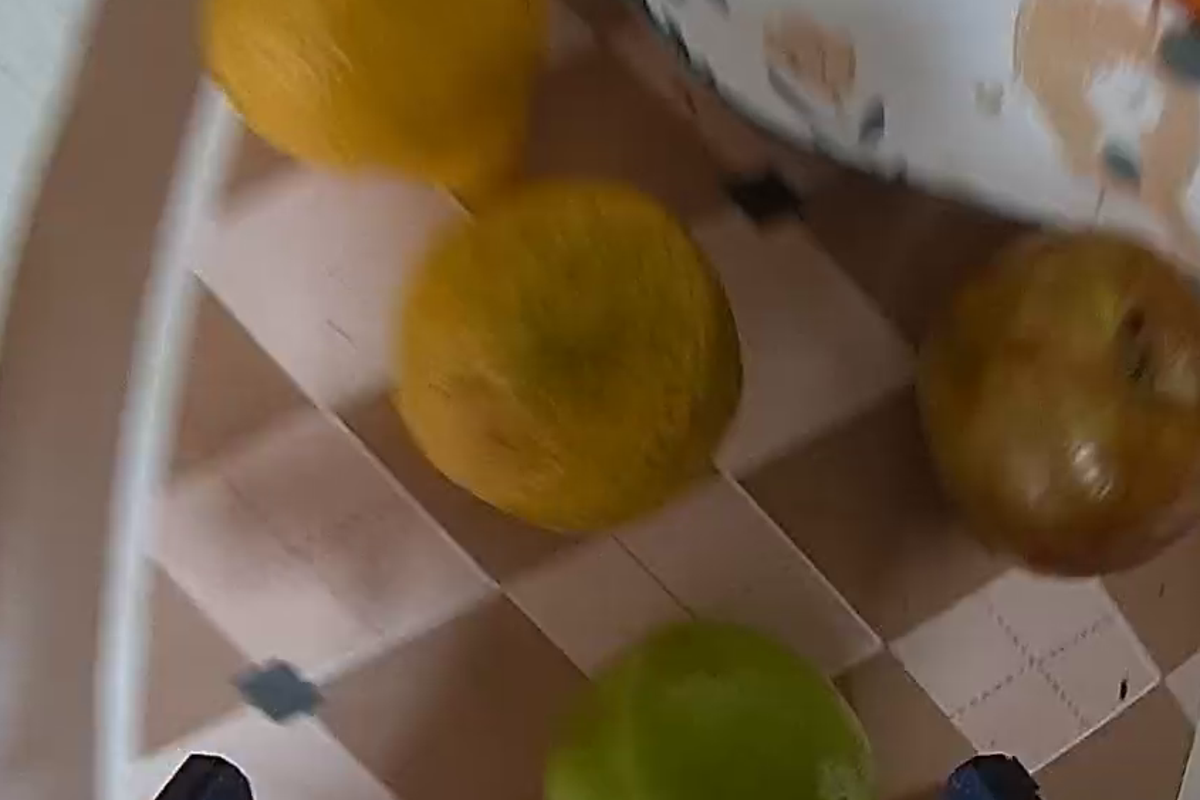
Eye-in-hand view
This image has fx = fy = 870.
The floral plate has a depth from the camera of 0.17 m.
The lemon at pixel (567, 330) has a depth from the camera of 0.12 m.
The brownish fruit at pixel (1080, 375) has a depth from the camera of 0.12 m.
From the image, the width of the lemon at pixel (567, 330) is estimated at 0.05 m.
